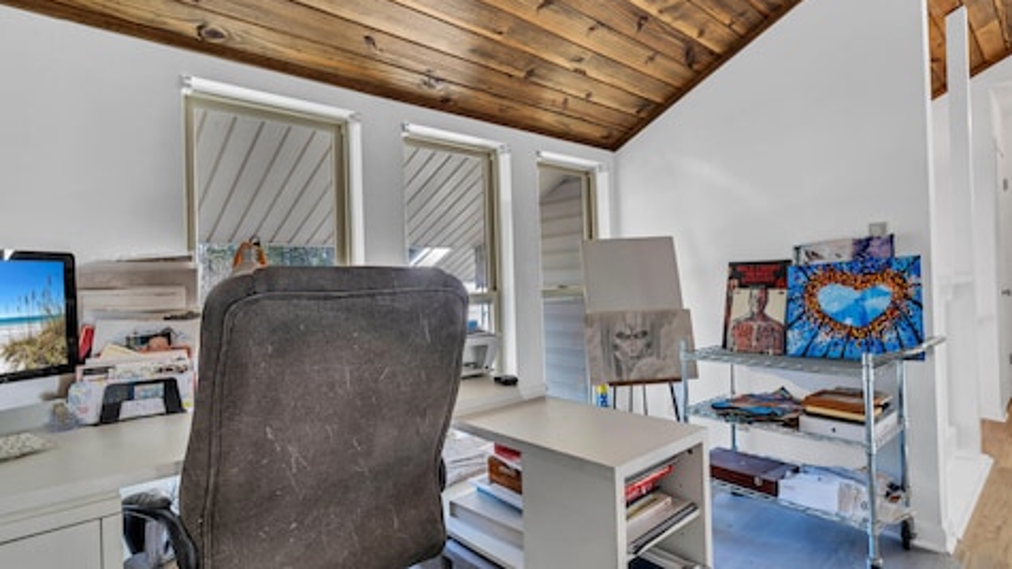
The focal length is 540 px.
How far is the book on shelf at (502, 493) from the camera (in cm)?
165.8
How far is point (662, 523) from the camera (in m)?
1.338
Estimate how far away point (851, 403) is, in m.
2.143
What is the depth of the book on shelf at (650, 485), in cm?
138.8
